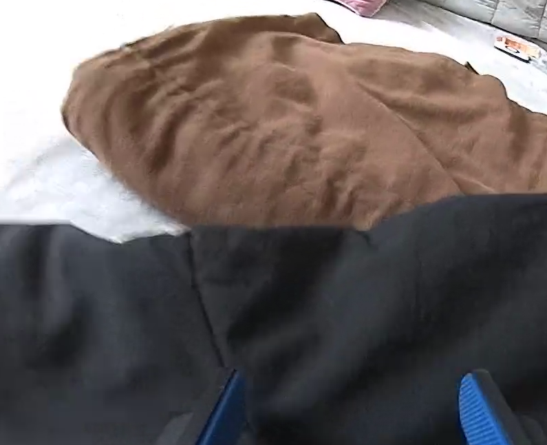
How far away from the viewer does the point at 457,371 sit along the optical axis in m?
0.13

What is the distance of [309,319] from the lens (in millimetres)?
152

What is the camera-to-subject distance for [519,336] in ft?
0.45

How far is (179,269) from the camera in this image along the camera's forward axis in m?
0.17

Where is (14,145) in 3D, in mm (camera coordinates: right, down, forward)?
(-192, -61, 265)

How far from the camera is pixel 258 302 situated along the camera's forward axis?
0.508 feet

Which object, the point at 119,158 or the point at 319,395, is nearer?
the point at 319,395

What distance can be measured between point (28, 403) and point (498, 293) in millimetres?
186

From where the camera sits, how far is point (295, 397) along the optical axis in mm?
132

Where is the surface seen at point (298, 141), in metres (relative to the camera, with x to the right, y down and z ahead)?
(0.014, -0.046, 0.239)

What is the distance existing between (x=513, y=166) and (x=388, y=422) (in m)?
0.25

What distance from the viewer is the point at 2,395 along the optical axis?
12.4 centimetres

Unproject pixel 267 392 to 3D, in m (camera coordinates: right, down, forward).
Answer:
(-0.003, 0.057, 0.135)

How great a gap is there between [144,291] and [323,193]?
4.07 inches

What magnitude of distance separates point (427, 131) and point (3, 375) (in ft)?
0.98

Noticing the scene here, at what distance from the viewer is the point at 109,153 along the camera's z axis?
0.23 metres

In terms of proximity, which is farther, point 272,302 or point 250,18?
point 250,18

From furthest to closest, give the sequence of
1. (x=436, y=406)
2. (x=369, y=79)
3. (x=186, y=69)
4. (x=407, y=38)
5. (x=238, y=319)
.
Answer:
(x=407, y=38), (x=369, y=79), (x=186, y=69), (x=238, y=319), (x=436, y=406)

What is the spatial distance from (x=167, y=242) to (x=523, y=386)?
6.03 inches

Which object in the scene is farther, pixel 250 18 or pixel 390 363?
pixel 250 18

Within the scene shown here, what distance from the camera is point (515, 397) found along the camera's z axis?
125mm

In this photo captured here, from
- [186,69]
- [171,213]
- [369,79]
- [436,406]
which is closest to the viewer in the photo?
[436,406]

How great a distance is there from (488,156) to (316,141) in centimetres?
14.7
